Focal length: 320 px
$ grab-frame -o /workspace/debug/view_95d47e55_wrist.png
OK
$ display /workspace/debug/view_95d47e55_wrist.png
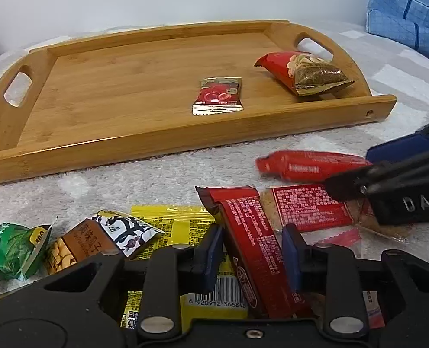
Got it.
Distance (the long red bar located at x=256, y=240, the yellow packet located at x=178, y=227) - 0.050m
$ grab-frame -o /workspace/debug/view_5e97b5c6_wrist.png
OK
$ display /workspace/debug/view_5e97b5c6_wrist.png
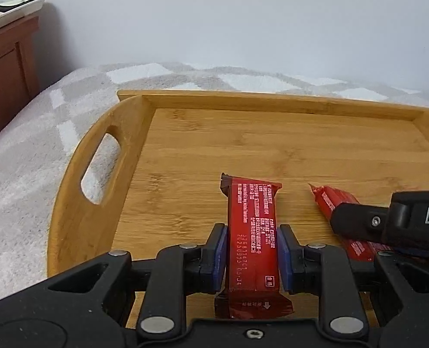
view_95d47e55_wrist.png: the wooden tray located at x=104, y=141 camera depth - 0.214m
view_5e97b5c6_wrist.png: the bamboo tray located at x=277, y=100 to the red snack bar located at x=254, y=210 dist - 0.188m
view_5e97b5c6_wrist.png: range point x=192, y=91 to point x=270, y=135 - 0.095m
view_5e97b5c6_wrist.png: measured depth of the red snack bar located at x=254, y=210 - 0.161m
